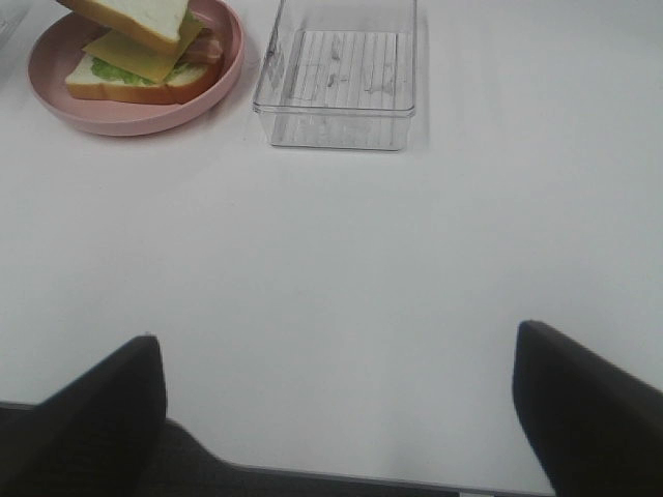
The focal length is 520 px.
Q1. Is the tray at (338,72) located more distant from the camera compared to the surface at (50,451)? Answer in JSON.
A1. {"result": true}

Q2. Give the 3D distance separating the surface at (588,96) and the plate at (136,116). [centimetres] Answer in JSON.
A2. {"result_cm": 41}

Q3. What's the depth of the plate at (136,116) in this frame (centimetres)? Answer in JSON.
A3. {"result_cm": 48}

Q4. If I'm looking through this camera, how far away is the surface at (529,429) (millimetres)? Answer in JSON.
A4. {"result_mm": 114}

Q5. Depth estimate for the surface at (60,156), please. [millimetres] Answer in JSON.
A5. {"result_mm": 457}

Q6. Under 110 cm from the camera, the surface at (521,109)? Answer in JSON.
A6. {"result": true}

